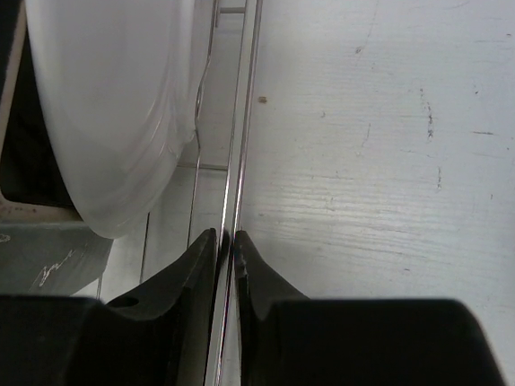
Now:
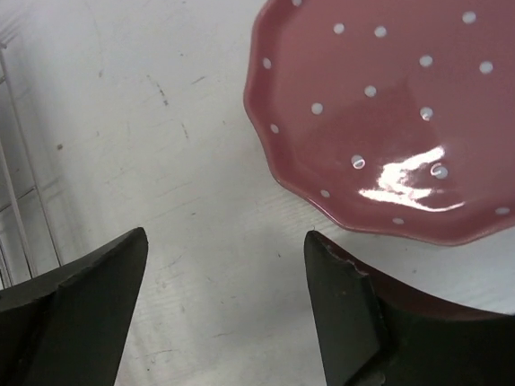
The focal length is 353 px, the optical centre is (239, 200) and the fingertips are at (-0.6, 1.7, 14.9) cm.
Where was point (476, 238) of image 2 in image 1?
out of view
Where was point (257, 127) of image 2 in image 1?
out of view
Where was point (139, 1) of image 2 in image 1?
out of view
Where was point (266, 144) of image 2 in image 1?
out of view
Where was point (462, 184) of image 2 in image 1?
out of view
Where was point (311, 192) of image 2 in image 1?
out of view
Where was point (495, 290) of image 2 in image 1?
out of view
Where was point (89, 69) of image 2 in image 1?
[347, 36]
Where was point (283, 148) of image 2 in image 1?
out of view
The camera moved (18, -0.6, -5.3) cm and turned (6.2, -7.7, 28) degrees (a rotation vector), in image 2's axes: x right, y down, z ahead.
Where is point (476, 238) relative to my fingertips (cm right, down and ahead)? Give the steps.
Same point in image 1: out of view, so can't triangulate
Estimated depth: about 16.8 cm
Right of the camera = (x - centre x) * depth / focal length = (476 - 239) * 16.8 / 353 = 11.3 cm
Down from the camera = (y - centre y) * depth / focal length = (238 - 200) * 16.8 / 353 = 1.8 cm
From the fingertips = (right, down, depth) - fingertips = (11.3, 1.8, 16.8) - (-0.6, 1.7, 14.9) = (11.9, 0.1, 1.9) cm
If I closed now, would that point be between the fingertips? no
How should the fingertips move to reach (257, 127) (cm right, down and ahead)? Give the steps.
Same point in image 1: out of view, so can't triangulate
Estimated depth: about 21.5 cm
Right of the camera = (x - centre x) * depth / focal length = (257 - 239) * 21.5 / 353 = 1.1 cm
Down from the camera = (y - centre y) * depth / focal length = (127 - 200) * 21.5 / 353 = -4.4 cm
From the fingertips = (right, down, depth) - fingertips = (1.1, -4.4, 21.5) - (-0.6, 1.7, 14.9) = (1.7, -6.1, 6.6) cm
If I closed now, would that point be between the fingertips? no
